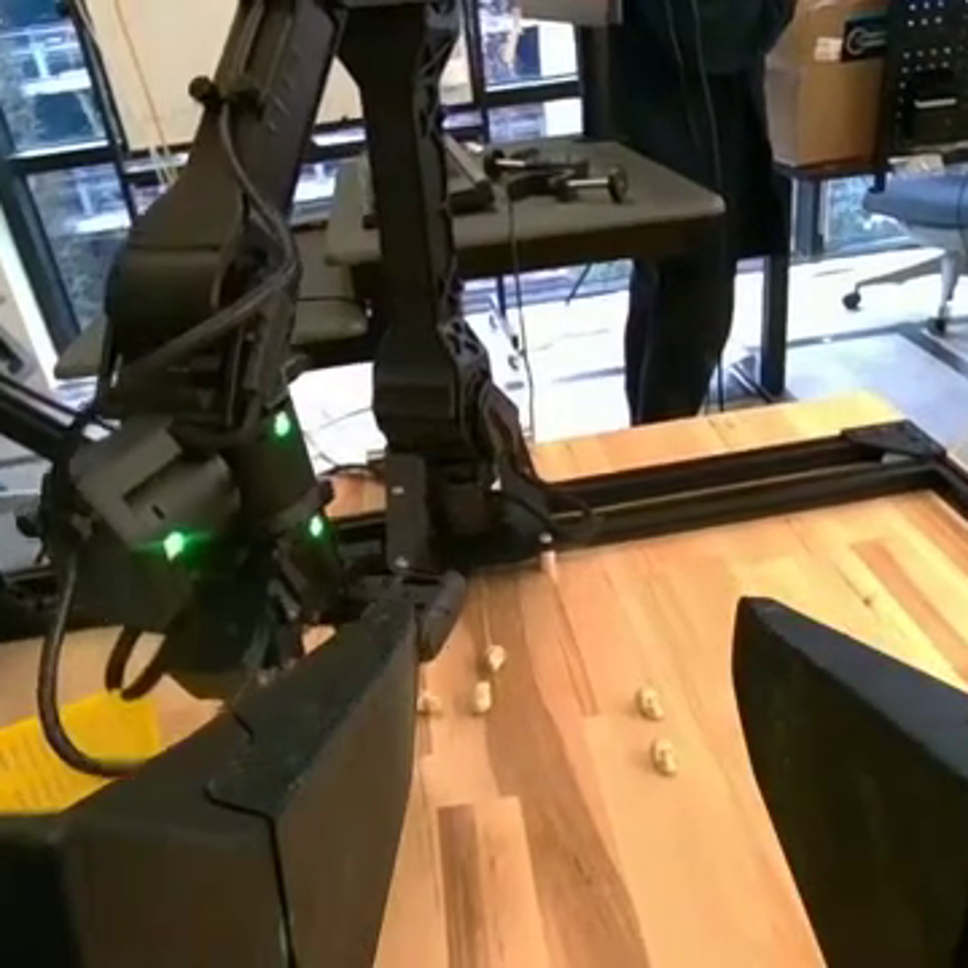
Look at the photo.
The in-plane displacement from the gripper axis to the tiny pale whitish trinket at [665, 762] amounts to 7.6 cm right and 25.3 cm down.
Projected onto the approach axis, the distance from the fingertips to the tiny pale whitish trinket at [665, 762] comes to 29.5 cm.
